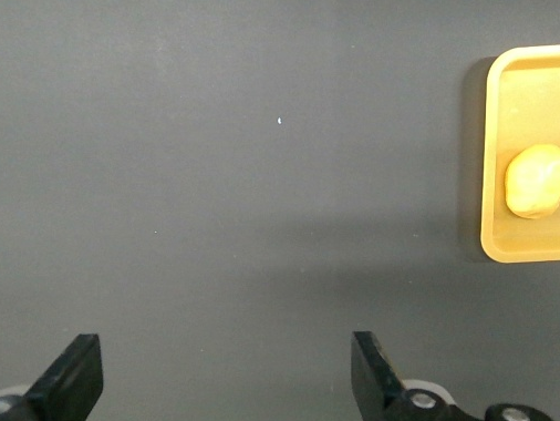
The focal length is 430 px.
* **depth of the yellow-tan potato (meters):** 0.518
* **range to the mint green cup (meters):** No mint green cup visible.
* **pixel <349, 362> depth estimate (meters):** 0.621
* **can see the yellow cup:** No.
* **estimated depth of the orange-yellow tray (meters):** 0.534
